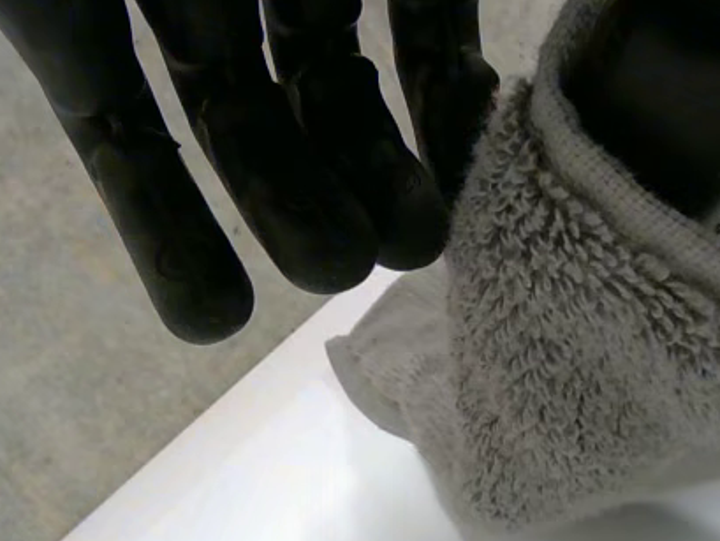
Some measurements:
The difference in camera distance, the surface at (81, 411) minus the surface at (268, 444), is 14.7 centimeters.
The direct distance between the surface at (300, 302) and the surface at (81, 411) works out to 20.1 centimeters.
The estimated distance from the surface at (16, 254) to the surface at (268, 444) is 27.5 centimeters.
